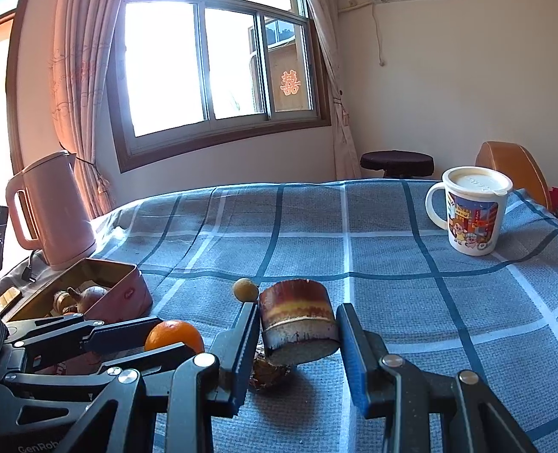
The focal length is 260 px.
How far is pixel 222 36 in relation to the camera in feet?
4.654

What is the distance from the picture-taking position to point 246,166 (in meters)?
1.692

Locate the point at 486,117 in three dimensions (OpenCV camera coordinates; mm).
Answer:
(1688, -952, 1524)

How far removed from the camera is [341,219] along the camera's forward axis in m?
0.387

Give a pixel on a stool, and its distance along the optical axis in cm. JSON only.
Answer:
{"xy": [397, 162], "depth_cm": 176.3}

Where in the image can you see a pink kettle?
[51, 209]

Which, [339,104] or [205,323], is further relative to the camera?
[339,104]

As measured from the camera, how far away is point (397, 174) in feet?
5.997

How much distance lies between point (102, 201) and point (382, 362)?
4.009 feet

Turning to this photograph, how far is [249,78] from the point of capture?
1.692 meters

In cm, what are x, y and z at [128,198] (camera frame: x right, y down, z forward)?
(-74.8, -14.5, 114.7)

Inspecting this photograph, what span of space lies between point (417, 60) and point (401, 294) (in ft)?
7.931

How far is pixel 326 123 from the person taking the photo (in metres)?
2.246

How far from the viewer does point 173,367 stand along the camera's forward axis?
0.375 ft

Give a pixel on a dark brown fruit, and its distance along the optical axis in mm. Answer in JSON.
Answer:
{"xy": [269, 371], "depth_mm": 155}

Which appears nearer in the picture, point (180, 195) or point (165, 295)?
point (165, 295)

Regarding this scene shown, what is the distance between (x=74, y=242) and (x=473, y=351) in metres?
0.644

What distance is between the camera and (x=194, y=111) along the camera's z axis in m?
1.439

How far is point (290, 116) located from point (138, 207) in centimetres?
177.4

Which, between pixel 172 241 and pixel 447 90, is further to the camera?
pixel 447 90
